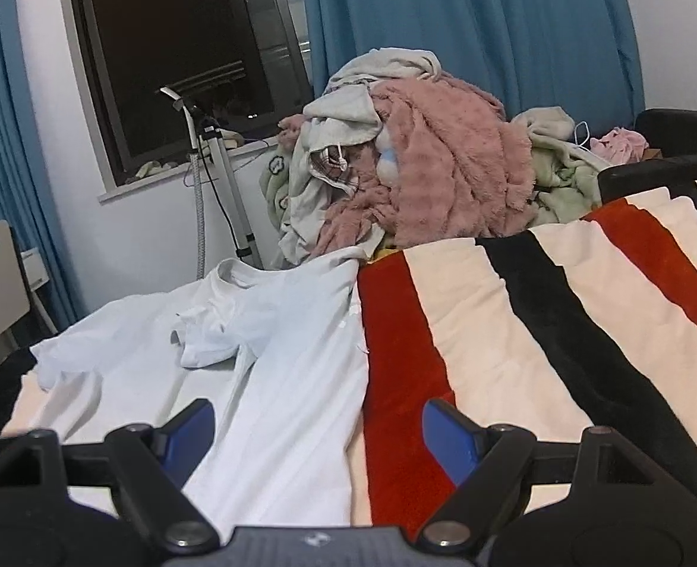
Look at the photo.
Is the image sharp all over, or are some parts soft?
It's a bit soft and grainy overall, but the main items are easy to make out.
What's the z-distance of the blue curtains at pixel (461, 10) from the camera? In metres, please.
1.42
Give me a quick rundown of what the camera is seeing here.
A white short-sleeved shirt is laid out on a striped red, cream and black blanket, with the gripper's dark jaws in the foreground. Behind it is a big heap of fabric, including a fluffy pink piece. There's a window on the left and blue curtains along the back.
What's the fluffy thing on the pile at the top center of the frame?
A pink fluffy blanket or throw
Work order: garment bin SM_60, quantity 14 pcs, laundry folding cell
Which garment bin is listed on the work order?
SM_60
